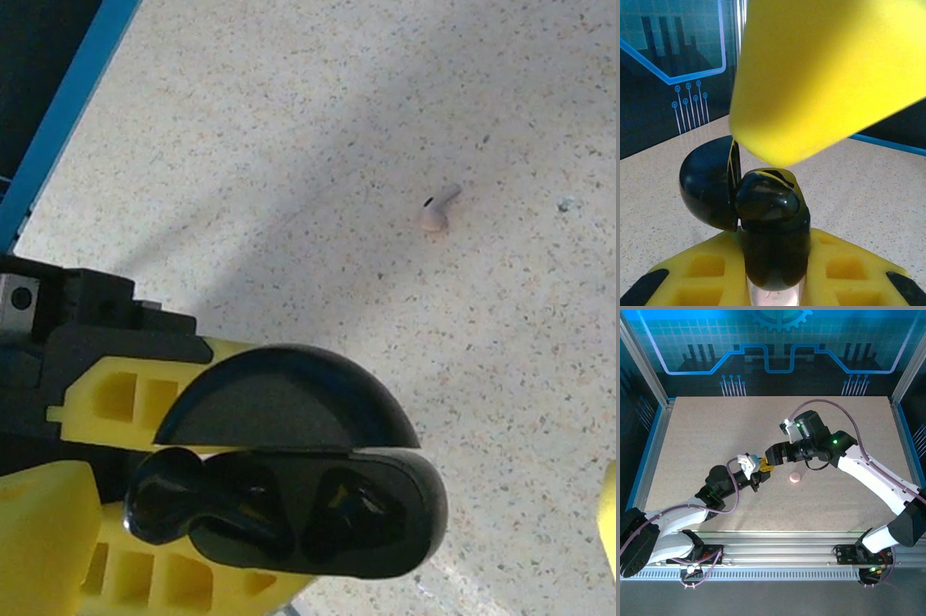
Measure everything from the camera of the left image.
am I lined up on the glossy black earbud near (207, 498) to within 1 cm Nope.
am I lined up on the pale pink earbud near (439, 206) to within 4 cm Nope.
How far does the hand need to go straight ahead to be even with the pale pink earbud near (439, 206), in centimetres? Approximately 26.9 cm.
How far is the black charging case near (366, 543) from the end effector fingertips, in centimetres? Approximately 1.2 cm.
